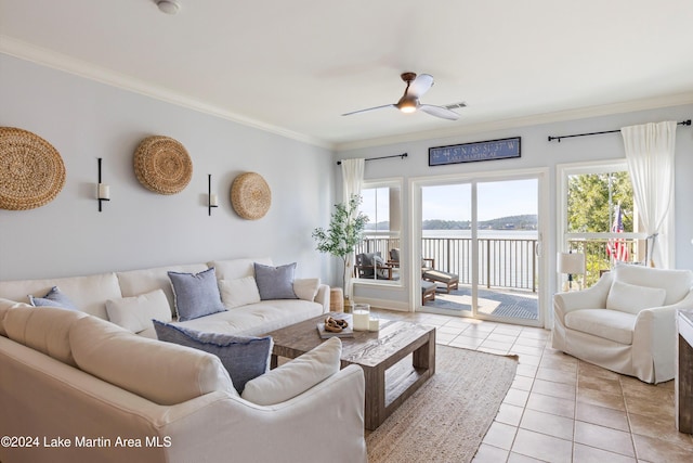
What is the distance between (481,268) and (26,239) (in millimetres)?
5037

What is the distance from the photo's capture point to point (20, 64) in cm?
275

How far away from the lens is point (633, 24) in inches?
96.8

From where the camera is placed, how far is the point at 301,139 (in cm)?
539

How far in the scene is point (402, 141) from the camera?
214 inches

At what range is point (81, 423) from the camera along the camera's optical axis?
45.2 inches

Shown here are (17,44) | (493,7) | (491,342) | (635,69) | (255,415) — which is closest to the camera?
(255,415)

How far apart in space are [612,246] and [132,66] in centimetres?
526

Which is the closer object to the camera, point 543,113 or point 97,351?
point 97,351

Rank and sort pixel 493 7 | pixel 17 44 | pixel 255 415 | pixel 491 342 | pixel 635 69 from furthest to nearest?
1. pixel 491 342
2. pixel 635 69
3. pixel 17 44
4. pixel 493 7
5. pixel 255 415

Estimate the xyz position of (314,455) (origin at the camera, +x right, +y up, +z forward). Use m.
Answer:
(-0.12, -0.84, 1.37)

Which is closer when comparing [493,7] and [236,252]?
[493,7]

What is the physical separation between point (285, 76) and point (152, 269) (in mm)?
2162

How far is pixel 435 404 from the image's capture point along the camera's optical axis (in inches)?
102

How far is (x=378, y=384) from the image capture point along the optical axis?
7.39 ft

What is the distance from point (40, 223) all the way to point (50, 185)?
31 centimetres

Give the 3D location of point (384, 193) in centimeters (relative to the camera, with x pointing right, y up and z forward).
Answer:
(60, 60, 573)

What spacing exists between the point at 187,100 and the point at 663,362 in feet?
16.2

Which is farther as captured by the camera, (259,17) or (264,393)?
(259,17)

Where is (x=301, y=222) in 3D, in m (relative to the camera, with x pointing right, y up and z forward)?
(-0.67, 0.13, 5.41)

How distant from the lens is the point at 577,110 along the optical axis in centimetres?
422

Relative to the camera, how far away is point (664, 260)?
3.80 m

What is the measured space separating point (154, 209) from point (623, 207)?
16.6 ft
